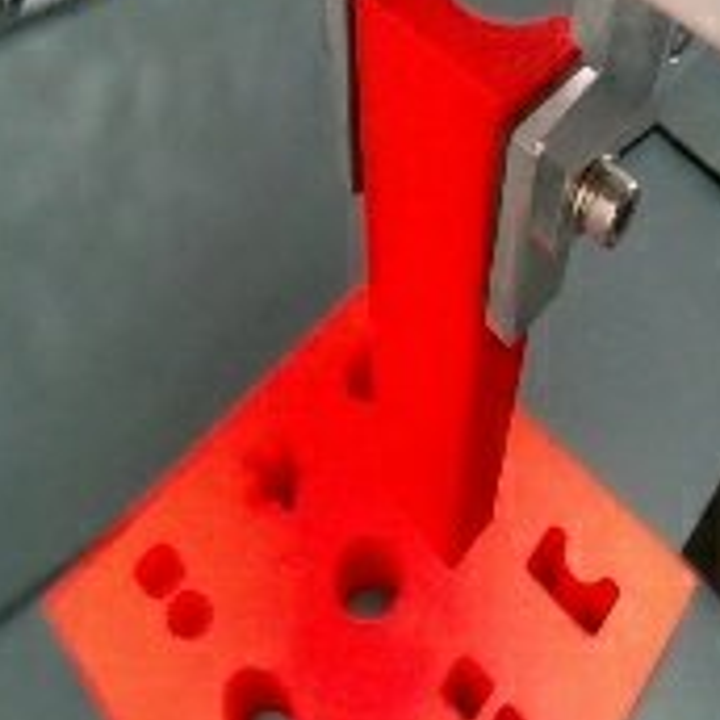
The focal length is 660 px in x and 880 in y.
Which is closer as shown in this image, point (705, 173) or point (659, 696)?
point (659, 696)

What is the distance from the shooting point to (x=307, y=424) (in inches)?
14.65

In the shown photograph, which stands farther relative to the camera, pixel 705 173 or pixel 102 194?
pixel 705 173

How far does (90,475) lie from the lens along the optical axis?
0.390 metres

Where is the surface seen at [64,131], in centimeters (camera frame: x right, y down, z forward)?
(-16.5, -9.6, 37.6)

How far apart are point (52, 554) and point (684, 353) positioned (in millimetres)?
416

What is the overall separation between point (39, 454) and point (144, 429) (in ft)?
0.185

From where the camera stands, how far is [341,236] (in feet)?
1.456

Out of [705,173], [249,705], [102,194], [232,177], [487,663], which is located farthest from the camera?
[705,173]

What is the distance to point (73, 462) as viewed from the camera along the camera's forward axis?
1.269 ft

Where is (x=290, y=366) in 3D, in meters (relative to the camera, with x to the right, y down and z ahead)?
(-0.040, 0.003, 0.392)

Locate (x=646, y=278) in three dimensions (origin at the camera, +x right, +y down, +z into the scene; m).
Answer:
(0.216, -0.046, 0.479)

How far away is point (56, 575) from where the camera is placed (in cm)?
38.8

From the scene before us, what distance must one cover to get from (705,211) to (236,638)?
0.433m

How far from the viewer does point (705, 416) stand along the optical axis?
1.377ft

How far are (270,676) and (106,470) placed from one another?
0.148 meters

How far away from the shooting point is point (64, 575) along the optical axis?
391mm

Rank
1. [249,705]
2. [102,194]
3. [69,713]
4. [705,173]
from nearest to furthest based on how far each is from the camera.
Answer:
[249,705], [69,713], [102,194], [705,173]

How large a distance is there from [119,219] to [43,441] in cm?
10.4

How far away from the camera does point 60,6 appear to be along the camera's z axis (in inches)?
14.85

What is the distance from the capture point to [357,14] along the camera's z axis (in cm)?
13.6

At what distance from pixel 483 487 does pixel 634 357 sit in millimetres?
283

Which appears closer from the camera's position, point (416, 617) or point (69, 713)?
point (416, 617)
